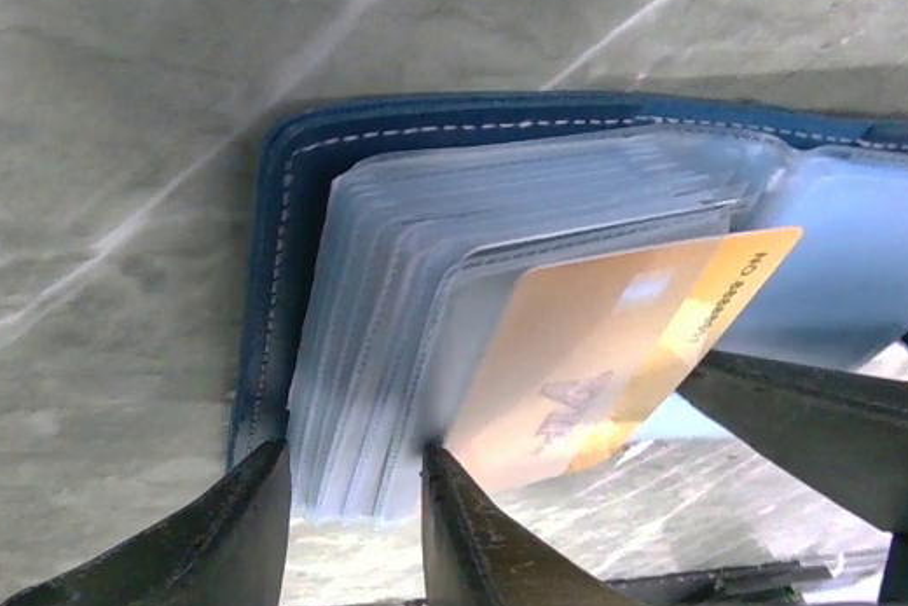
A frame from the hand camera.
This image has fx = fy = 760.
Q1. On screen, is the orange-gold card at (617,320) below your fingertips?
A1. No.

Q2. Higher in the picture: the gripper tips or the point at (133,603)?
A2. The gripper tips.

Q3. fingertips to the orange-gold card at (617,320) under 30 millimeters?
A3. No.

